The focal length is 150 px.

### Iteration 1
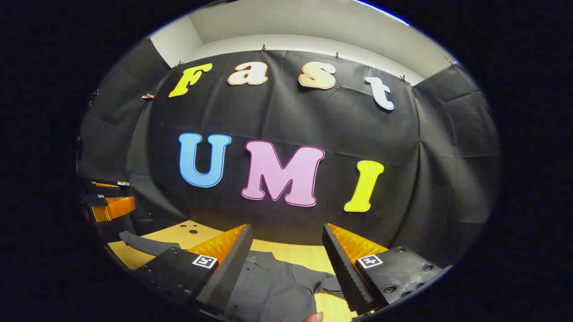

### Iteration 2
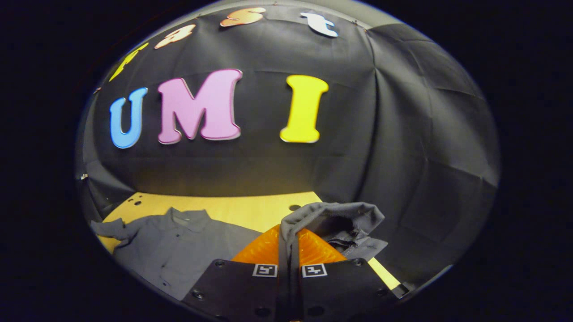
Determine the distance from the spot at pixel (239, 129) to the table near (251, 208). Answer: 38.0 cm.
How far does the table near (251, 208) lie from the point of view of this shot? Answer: 59.3 cm.
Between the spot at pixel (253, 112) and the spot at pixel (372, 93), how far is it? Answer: 58.8 cm.
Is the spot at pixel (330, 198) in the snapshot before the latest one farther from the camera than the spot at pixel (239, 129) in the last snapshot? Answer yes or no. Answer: Yes.
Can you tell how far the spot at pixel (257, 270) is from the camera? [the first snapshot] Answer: 43.8 cm.
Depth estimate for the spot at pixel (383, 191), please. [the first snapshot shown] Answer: 64.6 cm.
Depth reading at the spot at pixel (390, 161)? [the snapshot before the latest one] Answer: 63.3 cm.
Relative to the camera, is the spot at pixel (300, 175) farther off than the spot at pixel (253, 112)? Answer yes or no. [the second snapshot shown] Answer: Yes.
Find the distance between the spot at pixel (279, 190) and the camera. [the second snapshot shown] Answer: 70.5 cm.
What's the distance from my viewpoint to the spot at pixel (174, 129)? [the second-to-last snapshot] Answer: 61.8 cm.
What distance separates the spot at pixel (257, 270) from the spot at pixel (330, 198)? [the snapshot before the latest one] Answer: 51.4 cm.
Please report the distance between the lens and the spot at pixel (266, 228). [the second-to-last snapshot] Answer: 71.5 cm.
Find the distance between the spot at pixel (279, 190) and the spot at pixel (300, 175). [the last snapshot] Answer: 13.4 cm.
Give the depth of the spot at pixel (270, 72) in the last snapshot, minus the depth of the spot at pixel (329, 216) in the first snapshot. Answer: -24.7 cm.
